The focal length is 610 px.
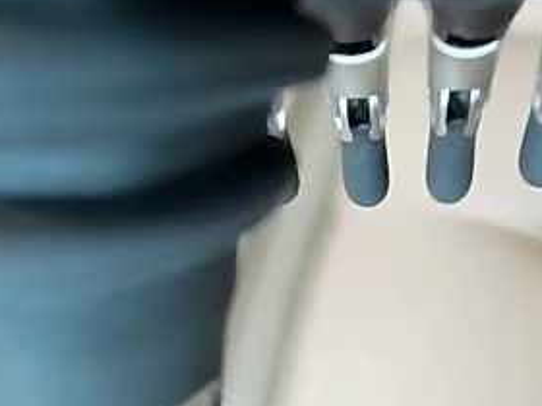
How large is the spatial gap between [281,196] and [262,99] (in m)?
0.011

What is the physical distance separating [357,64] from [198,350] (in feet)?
0.330

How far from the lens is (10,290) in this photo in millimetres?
57

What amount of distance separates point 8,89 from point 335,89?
115mm

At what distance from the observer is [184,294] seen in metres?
0.062

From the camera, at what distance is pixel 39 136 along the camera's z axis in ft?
0.180

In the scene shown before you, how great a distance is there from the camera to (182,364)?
0.065m

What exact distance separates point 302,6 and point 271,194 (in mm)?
19

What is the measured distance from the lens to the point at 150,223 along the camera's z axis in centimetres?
5.7

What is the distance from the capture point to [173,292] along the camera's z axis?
6.1 centimetres

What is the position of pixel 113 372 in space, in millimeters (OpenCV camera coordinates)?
(-16, 17, 62)

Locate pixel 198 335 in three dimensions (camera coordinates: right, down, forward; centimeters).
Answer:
(-0.8, 1.4, 6.5)

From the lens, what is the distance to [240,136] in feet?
0.212

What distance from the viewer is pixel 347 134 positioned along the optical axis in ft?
0.572

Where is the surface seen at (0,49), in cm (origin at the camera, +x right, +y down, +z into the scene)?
(-2.0, -1.1, 5.2)

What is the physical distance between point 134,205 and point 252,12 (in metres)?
0.020

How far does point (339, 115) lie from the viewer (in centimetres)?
17.0

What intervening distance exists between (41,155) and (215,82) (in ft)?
0.053
